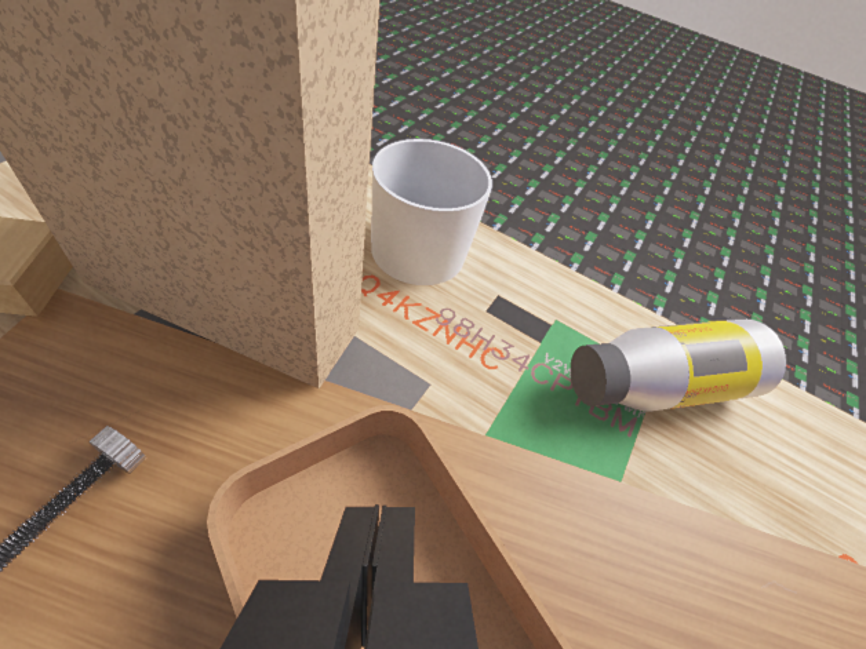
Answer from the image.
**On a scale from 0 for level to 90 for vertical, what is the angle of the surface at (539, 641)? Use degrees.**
89

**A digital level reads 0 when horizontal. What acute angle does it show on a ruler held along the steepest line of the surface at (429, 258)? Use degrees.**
87

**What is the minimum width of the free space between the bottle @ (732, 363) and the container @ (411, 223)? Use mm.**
84

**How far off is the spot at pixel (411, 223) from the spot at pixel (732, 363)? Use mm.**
171

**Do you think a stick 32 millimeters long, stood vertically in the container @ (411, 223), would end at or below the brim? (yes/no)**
yes

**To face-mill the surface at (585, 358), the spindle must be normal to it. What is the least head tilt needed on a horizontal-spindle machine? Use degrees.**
0

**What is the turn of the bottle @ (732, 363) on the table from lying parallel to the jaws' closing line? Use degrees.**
13

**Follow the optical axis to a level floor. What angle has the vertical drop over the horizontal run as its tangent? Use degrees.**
50

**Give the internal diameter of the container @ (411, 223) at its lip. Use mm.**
62

